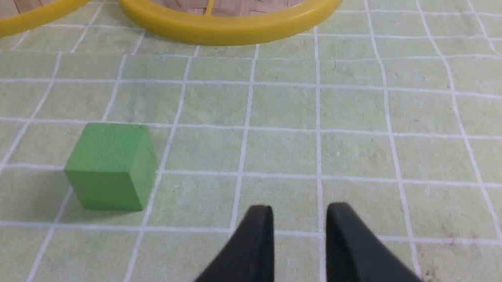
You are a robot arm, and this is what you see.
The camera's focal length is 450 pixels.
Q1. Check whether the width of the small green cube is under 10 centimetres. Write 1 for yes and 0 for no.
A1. 1

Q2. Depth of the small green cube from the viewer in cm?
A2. roughly 23.5 centimetres

